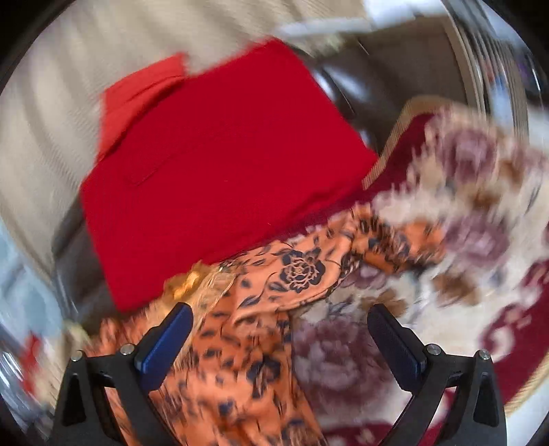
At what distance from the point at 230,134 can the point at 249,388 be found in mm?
470

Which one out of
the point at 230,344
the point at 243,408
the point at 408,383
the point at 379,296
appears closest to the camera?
the point at 408,383

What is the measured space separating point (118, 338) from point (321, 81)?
79.4 cm

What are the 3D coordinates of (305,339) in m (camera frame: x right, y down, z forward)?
(0.029, 0.105, 0.207)

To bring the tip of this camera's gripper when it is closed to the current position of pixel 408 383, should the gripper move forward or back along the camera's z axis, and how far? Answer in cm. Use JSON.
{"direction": "back", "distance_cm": 7.1}

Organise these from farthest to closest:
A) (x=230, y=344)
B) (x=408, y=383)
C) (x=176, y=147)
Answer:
1. (x=176, y=147)
2. (x=230, y=344)
3. (x=408, y=383)

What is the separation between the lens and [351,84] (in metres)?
0.43

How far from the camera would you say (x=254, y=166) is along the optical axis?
0.42 metres

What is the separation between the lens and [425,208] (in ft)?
0.86

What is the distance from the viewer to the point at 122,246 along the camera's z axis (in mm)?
475

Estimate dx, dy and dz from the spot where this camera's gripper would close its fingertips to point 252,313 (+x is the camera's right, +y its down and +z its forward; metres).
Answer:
(-0.028, 0.039, 0.082)

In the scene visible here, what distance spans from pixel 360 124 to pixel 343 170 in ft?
0.52

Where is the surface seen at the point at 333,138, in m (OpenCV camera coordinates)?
(0.117, -0.223, 0.404)

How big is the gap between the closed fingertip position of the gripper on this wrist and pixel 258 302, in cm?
9.8

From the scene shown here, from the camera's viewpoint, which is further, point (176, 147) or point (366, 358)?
point (176, 147)

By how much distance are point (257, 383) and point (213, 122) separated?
504mm

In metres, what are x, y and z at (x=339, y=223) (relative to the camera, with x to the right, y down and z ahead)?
(0.075, -0.022, 0.253)

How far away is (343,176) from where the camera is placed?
400 mm

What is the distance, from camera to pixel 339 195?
1.316 ft

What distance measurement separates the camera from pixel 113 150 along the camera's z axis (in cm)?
45.9

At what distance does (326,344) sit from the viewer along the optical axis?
0.632ft

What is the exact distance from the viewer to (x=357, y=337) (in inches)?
7.18

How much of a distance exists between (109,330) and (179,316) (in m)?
0.48

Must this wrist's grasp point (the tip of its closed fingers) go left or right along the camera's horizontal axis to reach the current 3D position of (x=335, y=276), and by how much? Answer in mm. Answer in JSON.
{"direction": "right", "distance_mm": 59}

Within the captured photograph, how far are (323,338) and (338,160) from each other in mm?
345

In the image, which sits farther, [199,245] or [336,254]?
[199,245]

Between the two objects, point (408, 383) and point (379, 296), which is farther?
point (379, 296)
